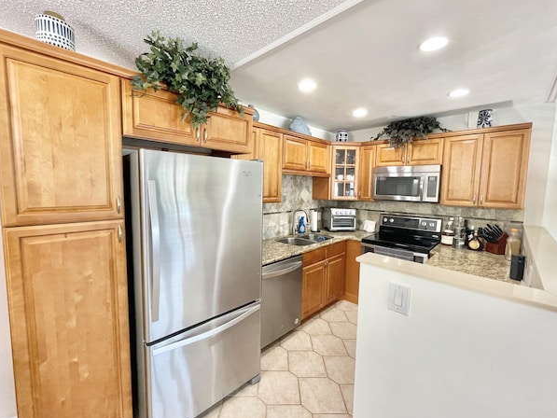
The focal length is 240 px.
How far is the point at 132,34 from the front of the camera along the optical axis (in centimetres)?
142

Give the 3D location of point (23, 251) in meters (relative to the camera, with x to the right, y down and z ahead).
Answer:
(-1.13, 0.19, 1.10)

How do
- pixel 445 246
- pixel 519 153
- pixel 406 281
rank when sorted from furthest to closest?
pixel 445 246 > pixel 519 153 > pixel 406 281

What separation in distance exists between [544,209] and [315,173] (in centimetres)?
231

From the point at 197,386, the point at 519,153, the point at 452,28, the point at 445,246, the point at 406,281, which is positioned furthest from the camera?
the point at 445,246

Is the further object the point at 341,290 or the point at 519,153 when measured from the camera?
the point at 341,290

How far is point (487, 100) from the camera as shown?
2.33 meters

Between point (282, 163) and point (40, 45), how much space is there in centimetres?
195

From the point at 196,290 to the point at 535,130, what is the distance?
339 cm

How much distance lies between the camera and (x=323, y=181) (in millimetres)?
3469

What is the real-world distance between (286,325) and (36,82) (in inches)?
98.4

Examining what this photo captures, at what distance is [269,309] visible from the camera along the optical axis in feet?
7.41

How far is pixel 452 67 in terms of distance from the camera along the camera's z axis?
1.70 m

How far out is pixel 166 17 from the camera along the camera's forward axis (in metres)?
1.26

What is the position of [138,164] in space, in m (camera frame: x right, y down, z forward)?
(-0.73, -0.23, 1.28)

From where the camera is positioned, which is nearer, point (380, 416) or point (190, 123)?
point (380, 416)

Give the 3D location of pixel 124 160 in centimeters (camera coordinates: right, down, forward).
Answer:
(-91, -29, 146)

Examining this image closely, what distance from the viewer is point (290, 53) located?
158cm

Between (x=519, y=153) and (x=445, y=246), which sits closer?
(x=519, y=153)

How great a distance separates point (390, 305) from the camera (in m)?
1.11

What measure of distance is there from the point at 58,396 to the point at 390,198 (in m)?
3.28

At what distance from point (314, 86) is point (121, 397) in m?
2.55

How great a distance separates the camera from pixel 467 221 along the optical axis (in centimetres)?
289
